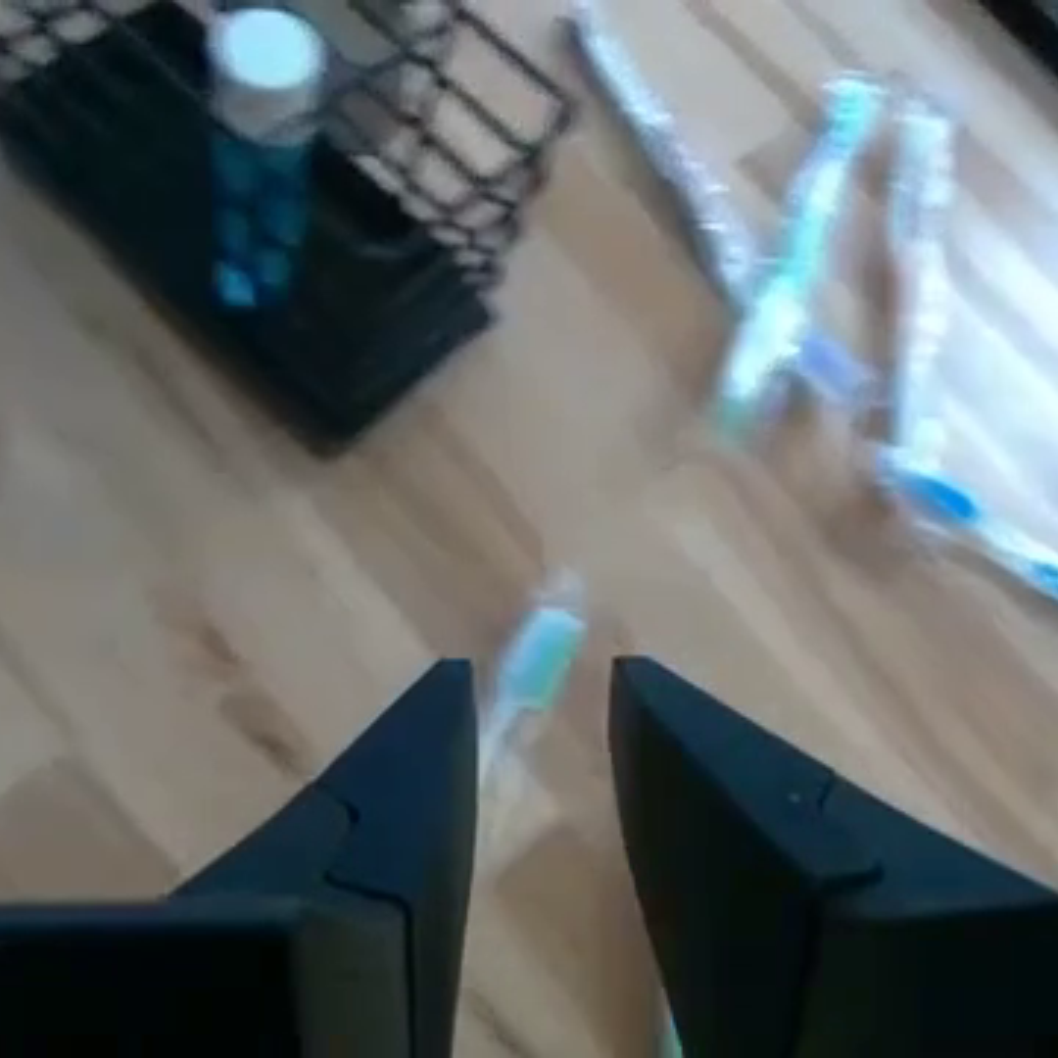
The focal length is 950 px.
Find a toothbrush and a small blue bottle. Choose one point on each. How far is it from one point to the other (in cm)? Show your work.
Toothbrush: at (777, 318), depth ≈ 33.5 cm
Small blue bottle: at (280, 69), depth ≈ 21.3 cm
Gap in the image plane ≈ 15.4 cm
Depth gap = 33.5 - 21.3 = 12.2 cm
Distance = sqrt(gap in the image plane^2 + depth gap^2) = sqrt(15.4^2 + 12.2^2) = 19.6 cm
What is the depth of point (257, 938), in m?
0.034
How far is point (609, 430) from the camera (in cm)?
32.2
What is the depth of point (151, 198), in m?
0.298
